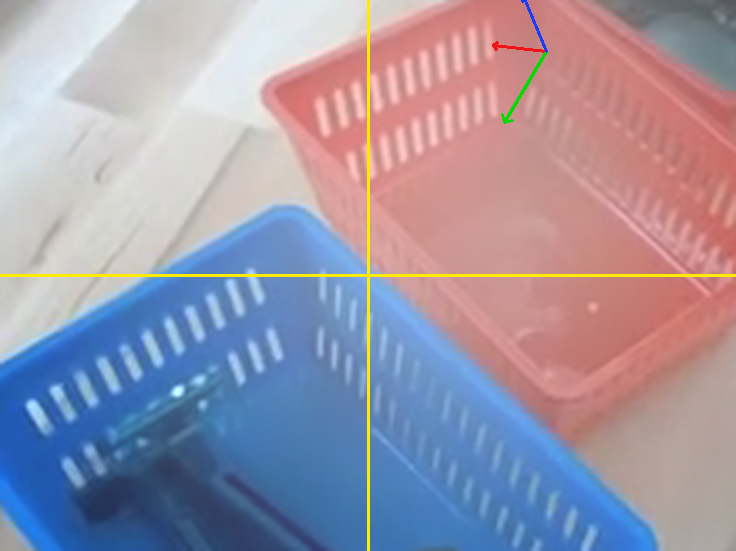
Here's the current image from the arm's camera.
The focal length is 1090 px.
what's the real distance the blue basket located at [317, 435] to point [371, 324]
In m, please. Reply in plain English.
Somewhere around 0.047 metres.
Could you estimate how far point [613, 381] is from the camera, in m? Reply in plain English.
Point [613, 381] sits about 0.304 metres away.
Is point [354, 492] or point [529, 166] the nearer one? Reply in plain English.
Pretty sure it's point [354, 492].
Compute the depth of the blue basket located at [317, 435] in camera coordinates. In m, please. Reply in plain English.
That's 0.351 metres.
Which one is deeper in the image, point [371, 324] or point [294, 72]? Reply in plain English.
I'd go with point [294, 72].
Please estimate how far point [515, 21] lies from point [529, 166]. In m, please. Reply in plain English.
That's roughly 0.054 metres.
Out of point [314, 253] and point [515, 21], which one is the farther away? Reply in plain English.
I think point [515, 21].
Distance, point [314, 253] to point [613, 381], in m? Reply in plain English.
They're about 0.097 metres apart.
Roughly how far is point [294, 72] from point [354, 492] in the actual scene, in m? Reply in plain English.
Around 0.143 metres, point to point.
